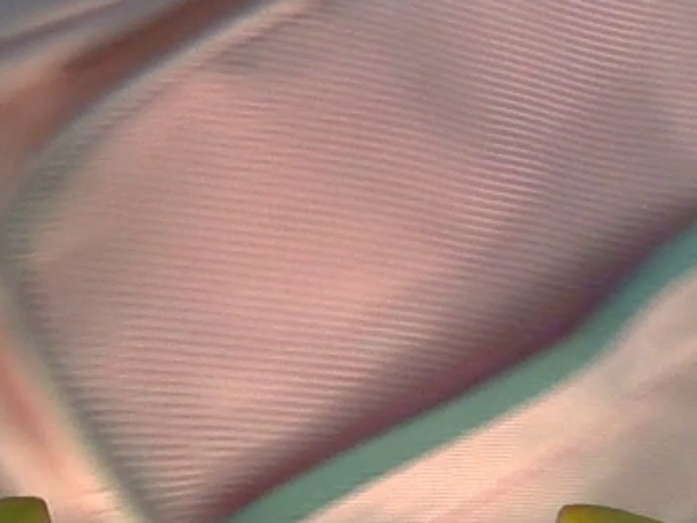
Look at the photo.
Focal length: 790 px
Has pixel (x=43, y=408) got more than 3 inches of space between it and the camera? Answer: Yes
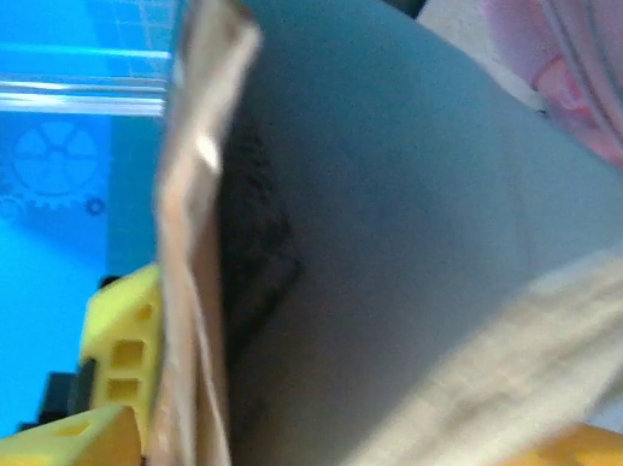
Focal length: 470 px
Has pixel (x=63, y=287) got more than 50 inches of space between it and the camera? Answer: No
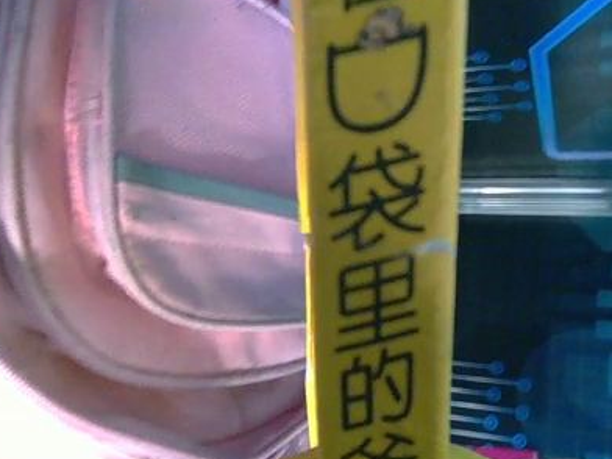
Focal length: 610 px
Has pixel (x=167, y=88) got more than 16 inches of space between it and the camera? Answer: No
